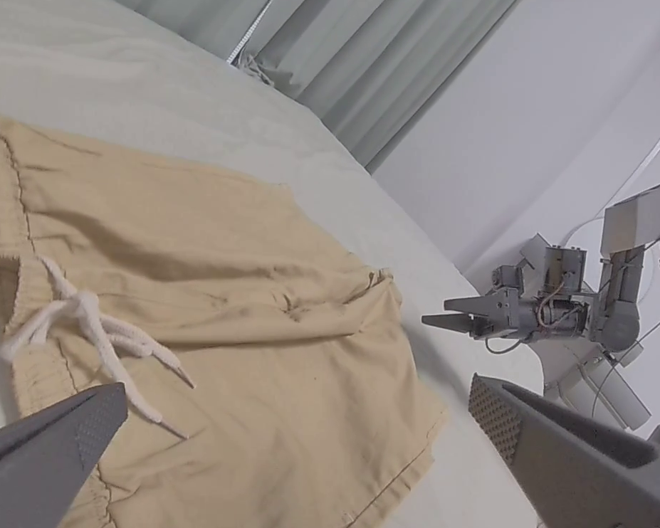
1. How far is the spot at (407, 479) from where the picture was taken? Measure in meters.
0.289
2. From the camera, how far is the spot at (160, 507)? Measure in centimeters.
15.3
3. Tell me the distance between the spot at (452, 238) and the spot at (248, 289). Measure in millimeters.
2248
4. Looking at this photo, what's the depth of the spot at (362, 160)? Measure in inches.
88.5
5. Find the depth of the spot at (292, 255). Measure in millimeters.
438
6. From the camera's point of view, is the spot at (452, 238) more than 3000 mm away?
no
